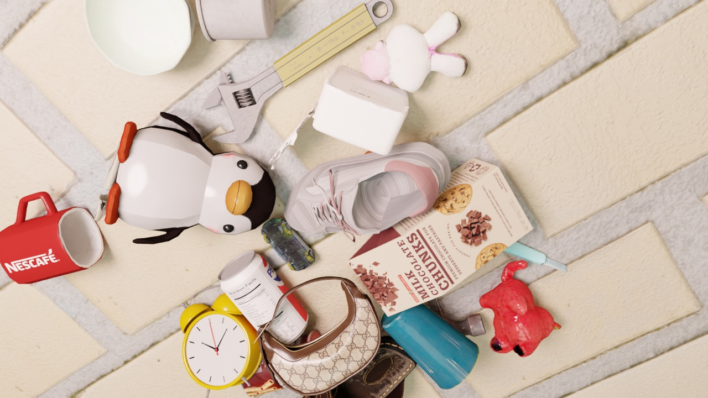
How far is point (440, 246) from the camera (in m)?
0.59
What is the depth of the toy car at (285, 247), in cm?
70.1
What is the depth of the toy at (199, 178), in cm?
63.5
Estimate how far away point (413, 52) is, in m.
0.56
